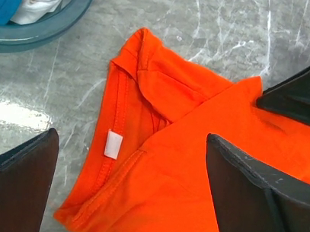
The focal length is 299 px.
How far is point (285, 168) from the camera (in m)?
0.40
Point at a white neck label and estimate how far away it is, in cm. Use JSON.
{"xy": [114, 143], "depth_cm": 31.7}
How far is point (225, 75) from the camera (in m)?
0.40
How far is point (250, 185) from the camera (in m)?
0.09
